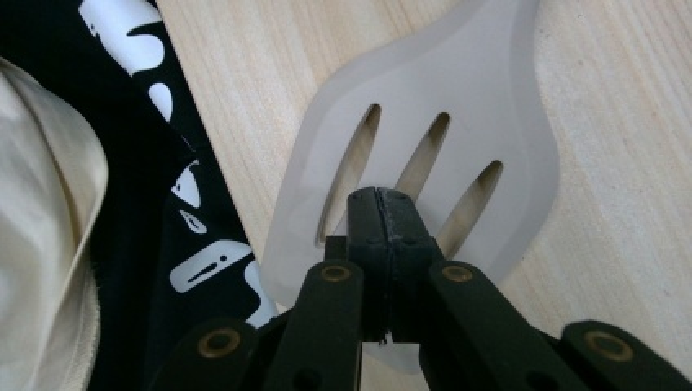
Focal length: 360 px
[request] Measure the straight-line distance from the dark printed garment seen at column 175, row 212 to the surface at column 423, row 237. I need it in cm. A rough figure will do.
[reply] roughly 11 centimetres
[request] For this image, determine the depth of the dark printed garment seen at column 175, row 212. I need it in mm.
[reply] roughly 150 millimetres
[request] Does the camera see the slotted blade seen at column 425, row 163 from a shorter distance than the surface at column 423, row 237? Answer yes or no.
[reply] no
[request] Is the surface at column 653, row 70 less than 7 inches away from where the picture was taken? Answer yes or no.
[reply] yes
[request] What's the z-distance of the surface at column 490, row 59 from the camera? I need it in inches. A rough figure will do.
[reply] roughly 4 inches
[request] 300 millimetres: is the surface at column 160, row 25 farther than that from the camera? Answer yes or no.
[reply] no
